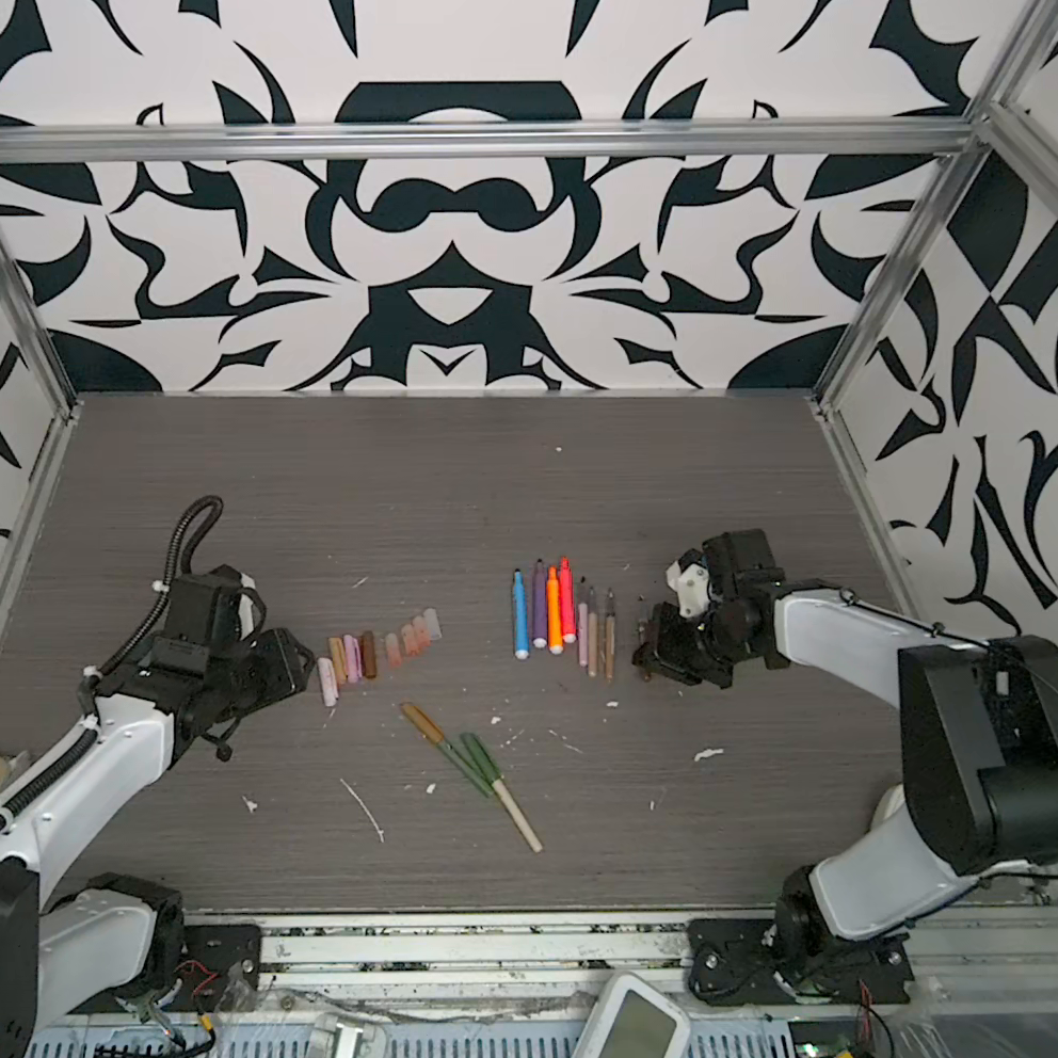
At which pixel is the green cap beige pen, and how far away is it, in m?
(478, 753), 0.878 m
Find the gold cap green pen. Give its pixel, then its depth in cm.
(414, 716), 90.7 cm
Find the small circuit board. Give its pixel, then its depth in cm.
(835, 1057), 71.5 cm
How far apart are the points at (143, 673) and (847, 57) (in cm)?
97.6
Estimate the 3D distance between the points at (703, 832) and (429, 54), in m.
0.88
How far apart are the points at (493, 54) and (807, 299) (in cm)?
57.2
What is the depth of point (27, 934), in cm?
43.6
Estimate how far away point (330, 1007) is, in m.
0.73
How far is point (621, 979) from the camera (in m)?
0.71
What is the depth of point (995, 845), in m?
0.46
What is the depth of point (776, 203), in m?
1.04
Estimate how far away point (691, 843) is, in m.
0.82
